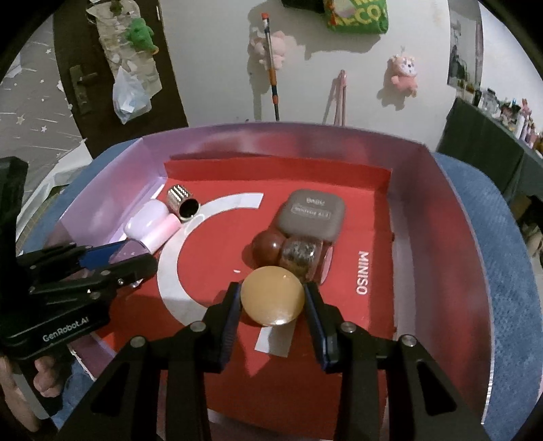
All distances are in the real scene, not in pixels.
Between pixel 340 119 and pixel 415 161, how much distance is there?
1.17 m

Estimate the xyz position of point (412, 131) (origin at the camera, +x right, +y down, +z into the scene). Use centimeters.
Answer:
(90.6, -67.5, 99.4)

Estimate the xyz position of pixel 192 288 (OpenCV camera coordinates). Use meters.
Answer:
(-0.060, 0.040, 0.146)

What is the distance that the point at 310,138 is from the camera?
0.545 feet

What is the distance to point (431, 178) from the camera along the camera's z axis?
4.55 inches

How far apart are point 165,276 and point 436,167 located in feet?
0.74

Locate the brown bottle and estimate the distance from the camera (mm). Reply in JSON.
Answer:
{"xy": [299, 256], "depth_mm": 131}

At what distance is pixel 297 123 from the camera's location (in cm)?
16.0

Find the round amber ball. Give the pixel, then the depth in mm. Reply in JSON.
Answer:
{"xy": [273, 295], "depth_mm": 114}

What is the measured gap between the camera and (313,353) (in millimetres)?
108

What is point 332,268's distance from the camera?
0.14 metres

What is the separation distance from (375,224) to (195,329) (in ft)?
0.50

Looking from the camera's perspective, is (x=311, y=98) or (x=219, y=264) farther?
(x=311, y=98)

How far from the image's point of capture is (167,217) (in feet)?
0.59

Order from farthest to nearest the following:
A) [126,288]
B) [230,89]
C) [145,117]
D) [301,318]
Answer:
[230,89] → [145,117] → [126,288] → [301,318]

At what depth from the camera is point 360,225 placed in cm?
16.2

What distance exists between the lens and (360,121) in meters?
1.07

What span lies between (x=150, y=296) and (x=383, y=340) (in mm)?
163

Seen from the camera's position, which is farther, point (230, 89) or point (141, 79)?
point (230, 89)
